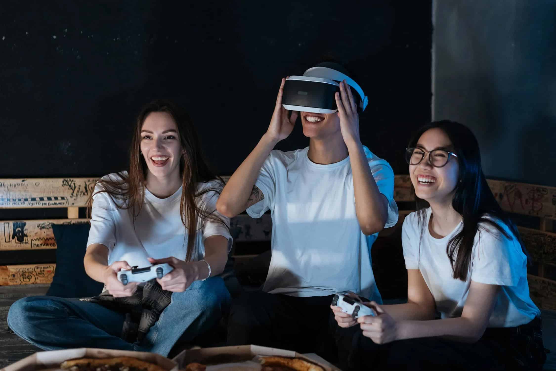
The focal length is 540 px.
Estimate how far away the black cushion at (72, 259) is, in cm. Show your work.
Endpoints: (74, 223), (74, 297)
True size ≈ 37.3 cm
Apparent size = 297 − 223 = 74 px
Depth = focal length × true size ÷ apparent size = 540 × 37.3 ÷ 74 = 272.2 cm
